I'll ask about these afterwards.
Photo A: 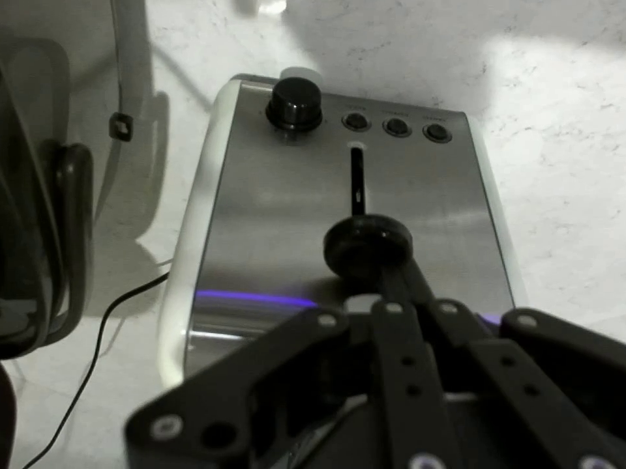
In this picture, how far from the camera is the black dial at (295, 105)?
24 cm.
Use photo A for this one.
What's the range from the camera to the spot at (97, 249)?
44 cm.
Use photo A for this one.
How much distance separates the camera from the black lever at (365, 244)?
17 cm.
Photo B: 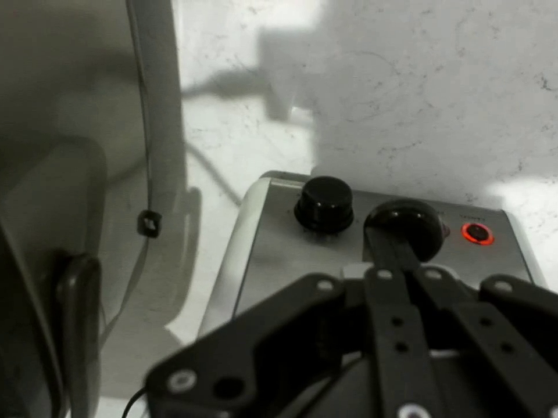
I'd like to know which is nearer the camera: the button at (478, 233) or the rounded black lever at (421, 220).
The rounded black lever.
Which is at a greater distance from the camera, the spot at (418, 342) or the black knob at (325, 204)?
The black knob at (325, 204).
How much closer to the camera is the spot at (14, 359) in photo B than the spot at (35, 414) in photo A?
67 cm.
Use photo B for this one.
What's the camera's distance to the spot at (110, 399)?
50 cm.
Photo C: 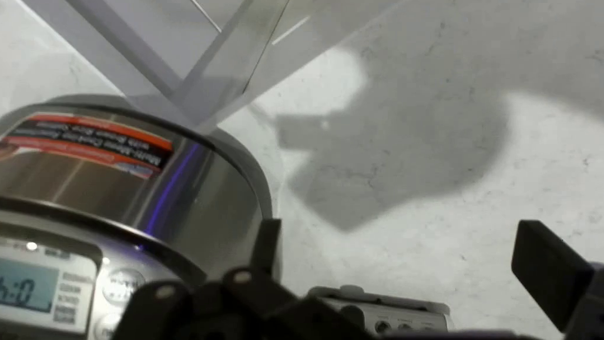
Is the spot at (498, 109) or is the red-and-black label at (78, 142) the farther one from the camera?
The spot at (498, 109).
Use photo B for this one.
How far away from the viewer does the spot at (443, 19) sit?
20 cm.
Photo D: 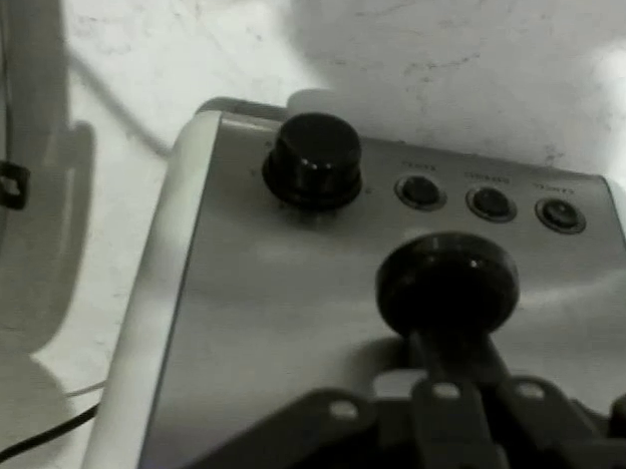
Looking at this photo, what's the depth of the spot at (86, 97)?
27 cm.
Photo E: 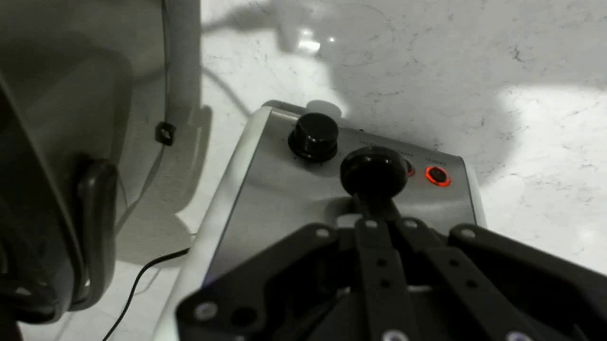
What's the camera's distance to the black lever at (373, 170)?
16 cm.
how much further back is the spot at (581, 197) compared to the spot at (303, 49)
5 cm.
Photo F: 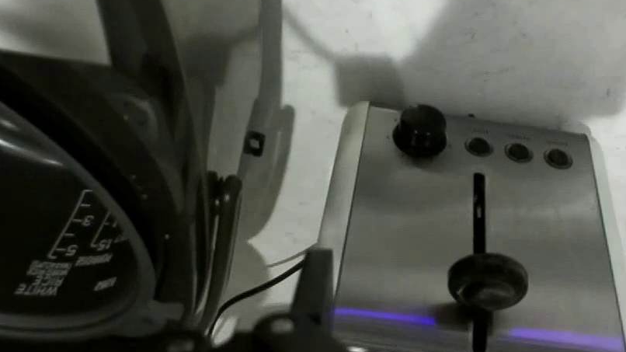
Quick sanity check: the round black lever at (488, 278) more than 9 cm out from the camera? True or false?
True.
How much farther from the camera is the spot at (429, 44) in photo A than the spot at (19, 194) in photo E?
16 cm.
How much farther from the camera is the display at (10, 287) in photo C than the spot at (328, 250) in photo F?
7 cm.
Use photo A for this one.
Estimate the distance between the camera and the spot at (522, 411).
8 cm.
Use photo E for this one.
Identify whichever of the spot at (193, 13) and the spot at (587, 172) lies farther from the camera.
The spot at (587, 172).
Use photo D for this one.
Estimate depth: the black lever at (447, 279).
16 cm.
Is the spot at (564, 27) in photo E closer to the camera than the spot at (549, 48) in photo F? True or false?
True.
